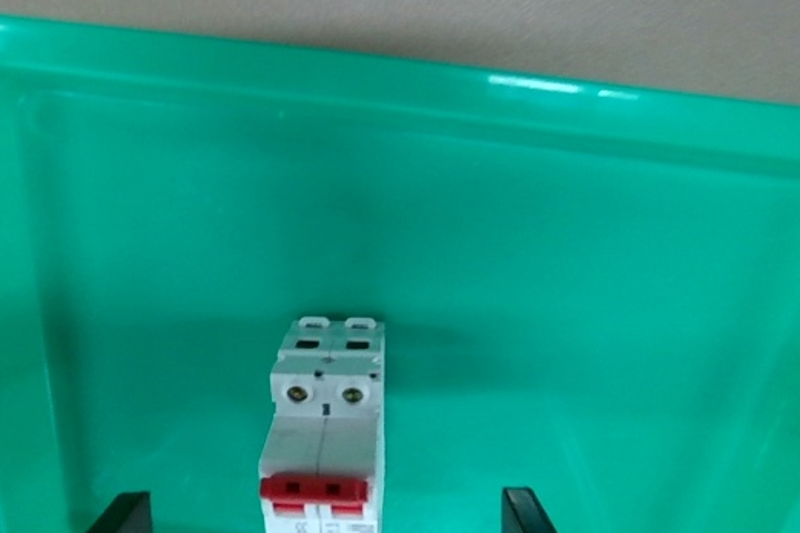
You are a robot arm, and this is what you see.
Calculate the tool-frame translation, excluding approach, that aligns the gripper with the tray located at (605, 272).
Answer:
right by 0.097 m and up by 0.058 m
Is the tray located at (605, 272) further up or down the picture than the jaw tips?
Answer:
up
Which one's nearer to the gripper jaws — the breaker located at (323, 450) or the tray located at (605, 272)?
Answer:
the breaker
